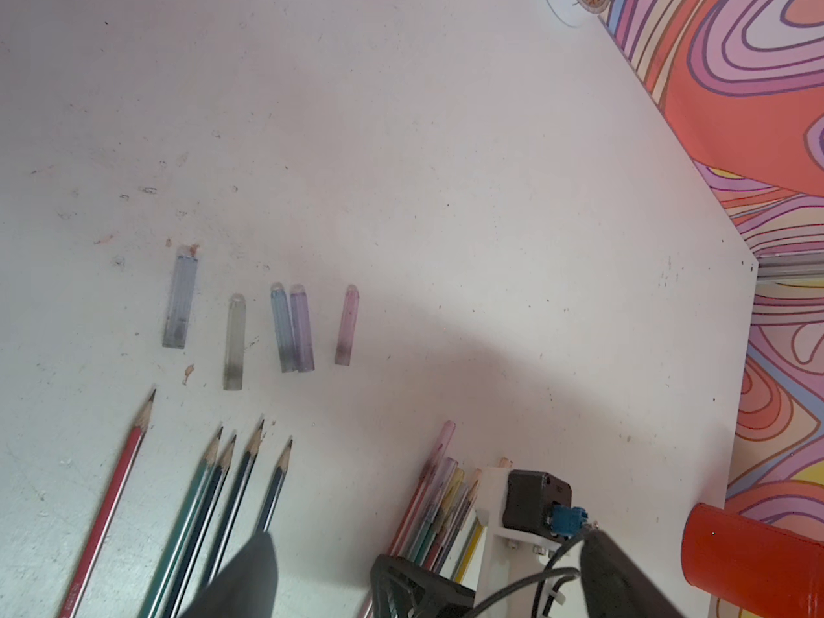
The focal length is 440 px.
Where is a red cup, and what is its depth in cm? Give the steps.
Location: (764, 567)
Edges: (750, 611), (788, 531)
Size in pixels = √((788 - 750)² + (611 - 531)²) = 89 px
Actual size ≈ 10.2 cm
Depth = focal length · actual size / size in pixels = 440 · 10.2 / 89 = 50.4 cm
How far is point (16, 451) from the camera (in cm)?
19.8
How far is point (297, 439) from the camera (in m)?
0.274
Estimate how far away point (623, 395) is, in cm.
50.1
